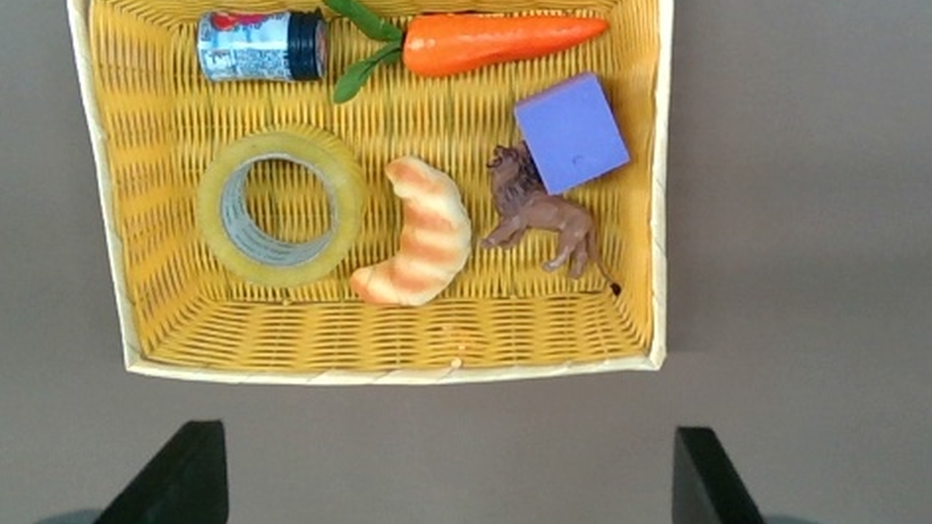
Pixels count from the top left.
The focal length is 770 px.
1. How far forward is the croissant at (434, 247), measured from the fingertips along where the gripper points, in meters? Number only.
0.380
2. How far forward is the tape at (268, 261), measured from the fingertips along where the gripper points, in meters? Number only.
0.379
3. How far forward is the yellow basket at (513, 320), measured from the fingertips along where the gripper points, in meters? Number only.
0.400
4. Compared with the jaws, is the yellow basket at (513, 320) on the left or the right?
right
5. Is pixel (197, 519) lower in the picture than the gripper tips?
yes
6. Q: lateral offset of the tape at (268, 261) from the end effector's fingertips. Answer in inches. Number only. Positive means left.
+6.1
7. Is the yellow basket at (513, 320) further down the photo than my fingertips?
no
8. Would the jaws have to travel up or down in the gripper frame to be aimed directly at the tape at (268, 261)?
down
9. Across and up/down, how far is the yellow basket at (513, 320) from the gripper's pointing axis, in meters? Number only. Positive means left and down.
(-0.019, +0.102)
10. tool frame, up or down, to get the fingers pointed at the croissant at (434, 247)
down
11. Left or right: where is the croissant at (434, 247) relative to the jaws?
left
